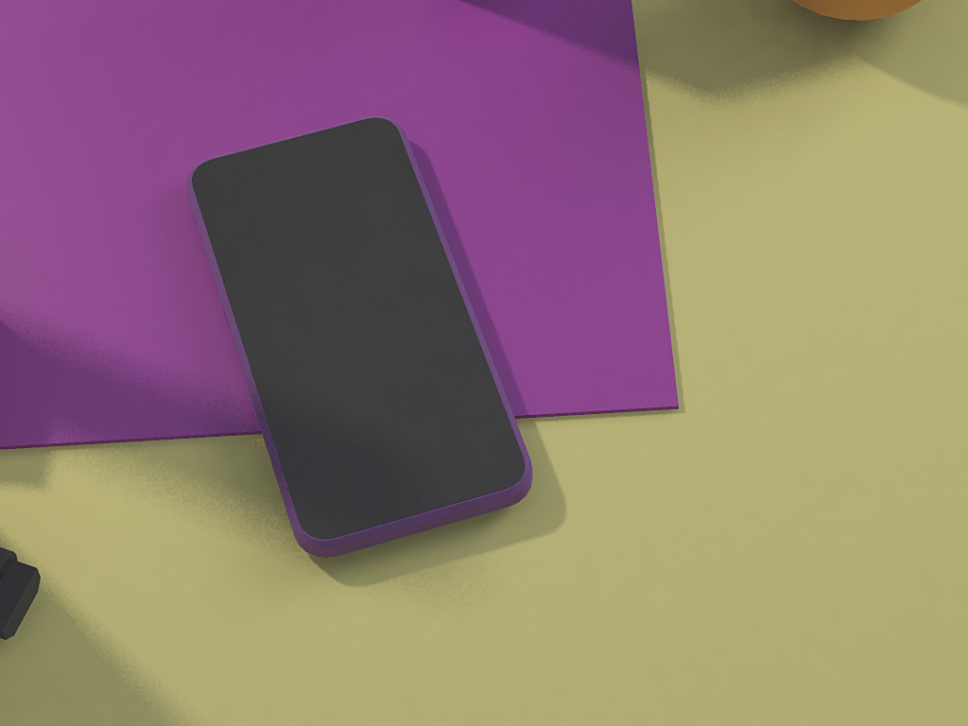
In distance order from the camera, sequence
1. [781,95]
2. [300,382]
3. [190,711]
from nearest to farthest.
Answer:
[190,711], [300,382], [781,95]

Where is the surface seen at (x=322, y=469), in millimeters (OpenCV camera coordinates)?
(-44, 29, 679)

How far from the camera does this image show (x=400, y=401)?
0.690 m

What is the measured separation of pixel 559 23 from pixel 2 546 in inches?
9.54

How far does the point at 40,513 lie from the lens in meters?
0.685

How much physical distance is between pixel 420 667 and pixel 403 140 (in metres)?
0.172

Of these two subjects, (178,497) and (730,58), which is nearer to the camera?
(178,497)

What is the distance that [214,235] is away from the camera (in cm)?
72.4

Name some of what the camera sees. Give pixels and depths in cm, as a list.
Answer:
- phone (356, 337): 70.3 cm

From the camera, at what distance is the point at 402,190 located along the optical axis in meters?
0.731

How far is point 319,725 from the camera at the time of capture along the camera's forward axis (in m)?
0.647

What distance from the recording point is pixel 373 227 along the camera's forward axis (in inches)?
28.51

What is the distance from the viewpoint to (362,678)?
65.4 centimetres

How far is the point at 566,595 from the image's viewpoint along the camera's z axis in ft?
2.186

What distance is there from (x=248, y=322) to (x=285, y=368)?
1.9cm

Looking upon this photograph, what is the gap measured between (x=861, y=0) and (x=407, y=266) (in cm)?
16.1

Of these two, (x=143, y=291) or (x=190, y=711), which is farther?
(x=143, y=291)

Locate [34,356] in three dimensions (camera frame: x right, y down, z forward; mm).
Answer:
(-130, -2, 712)
